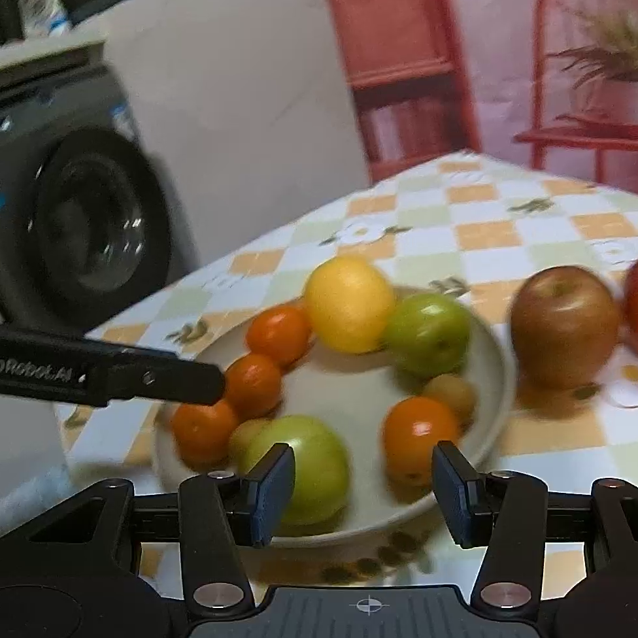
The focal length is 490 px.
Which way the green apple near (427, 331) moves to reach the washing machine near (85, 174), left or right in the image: left.
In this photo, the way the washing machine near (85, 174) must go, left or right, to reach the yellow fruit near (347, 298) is right.
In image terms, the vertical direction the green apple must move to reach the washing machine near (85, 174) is up.
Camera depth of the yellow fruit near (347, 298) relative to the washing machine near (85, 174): closer.
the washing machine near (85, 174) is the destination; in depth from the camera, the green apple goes farther
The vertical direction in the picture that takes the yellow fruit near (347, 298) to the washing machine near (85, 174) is up.
